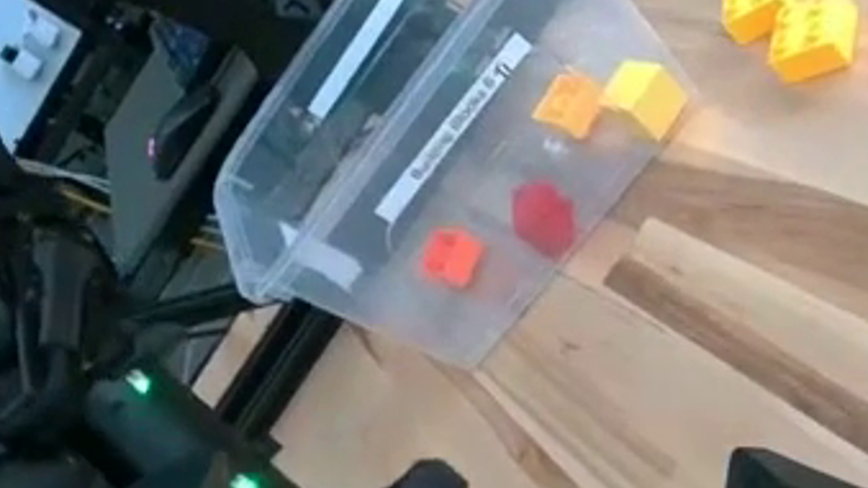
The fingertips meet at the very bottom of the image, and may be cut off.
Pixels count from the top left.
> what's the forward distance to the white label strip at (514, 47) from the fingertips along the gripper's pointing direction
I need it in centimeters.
32.4 cm ahead.
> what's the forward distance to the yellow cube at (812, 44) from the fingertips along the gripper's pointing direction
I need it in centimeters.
31.3 cm ahead.
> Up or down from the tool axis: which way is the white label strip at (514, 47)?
In the gripper's own frame, pointing straight at the white label strip at (514, 47) requires the gripper to move up.
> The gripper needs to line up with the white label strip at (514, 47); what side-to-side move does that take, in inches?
1.6 in right to line up with the white label strip at (514, 47).
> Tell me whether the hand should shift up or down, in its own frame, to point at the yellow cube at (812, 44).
In the tool frame, pointing straight at the yellow cube at (812, 44) requires the gripper to move up.
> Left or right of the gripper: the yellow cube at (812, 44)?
Right, no doubt.
